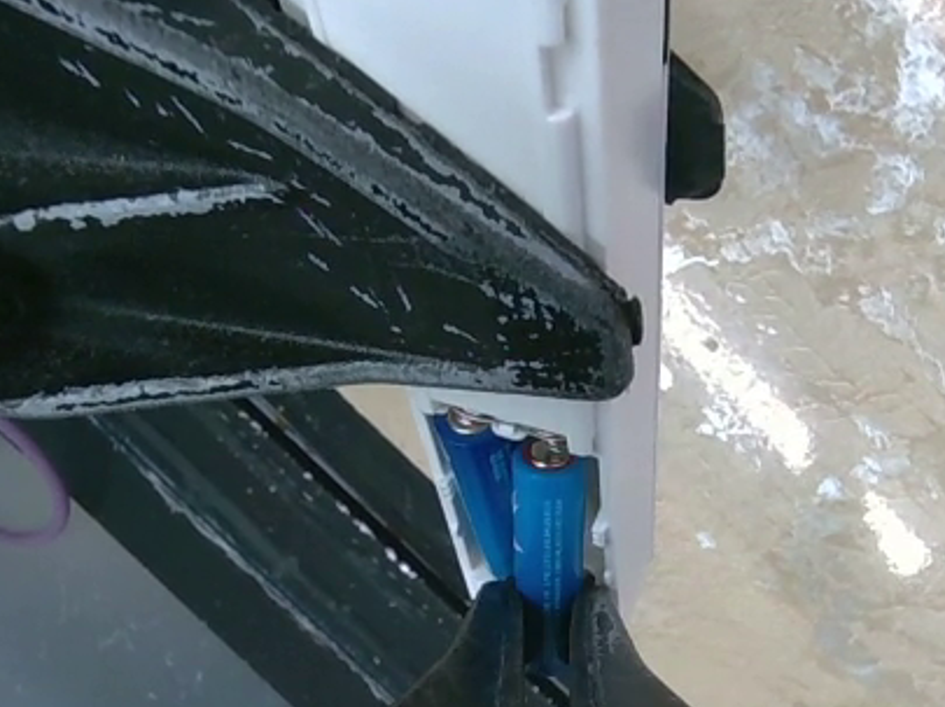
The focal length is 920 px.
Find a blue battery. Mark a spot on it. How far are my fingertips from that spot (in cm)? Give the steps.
Where the fingertips would meet: pixel (551, 603), depth ≈ 14.9 cm
Blue battery: pixel (549, 479), depth ≈ 12.3 cm
Ahead = object depth − fingertip depth = 12.3 − 14.9 = -2.6 cm
Right of the fingertips ≈ 0.0 cm
Down from the fingertips ≈ -2.0 cm
Distance = √(ahead² + right² + down²) = √((-2.6)² + 0.0² + (-2.0)²) = 3.3 cm
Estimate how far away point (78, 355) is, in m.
0.104
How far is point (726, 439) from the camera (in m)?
0.358
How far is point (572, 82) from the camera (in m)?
0.075
